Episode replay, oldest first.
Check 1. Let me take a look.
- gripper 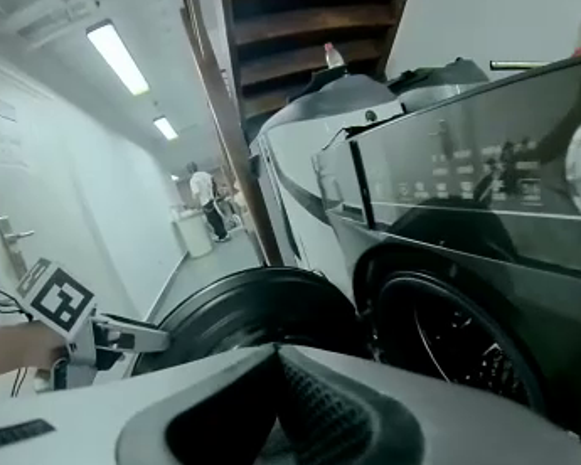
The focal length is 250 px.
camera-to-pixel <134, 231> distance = 2.60 m
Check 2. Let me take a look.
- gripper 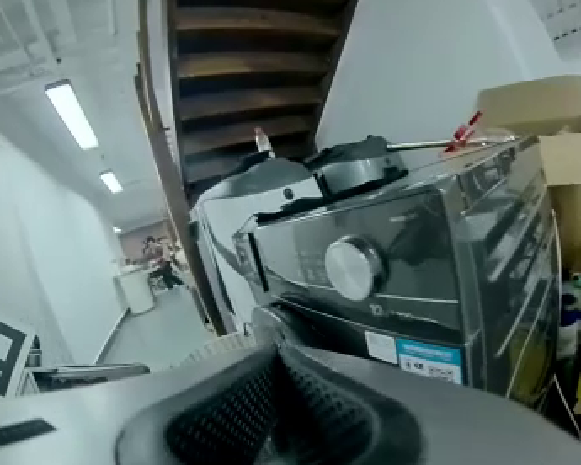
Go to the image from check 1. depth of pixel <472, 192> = 0.19 m
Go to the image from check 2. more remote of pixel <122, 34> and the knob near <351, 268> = pixel <122, 34>
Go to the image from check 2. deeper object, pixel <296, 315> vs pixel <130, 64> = pixel <130, 64>
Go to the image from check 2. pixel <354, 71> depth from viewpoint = 1.77 m
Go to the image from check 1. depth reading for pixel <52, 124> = 1.43 m
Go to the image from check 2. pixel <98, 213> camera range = 3.87 m
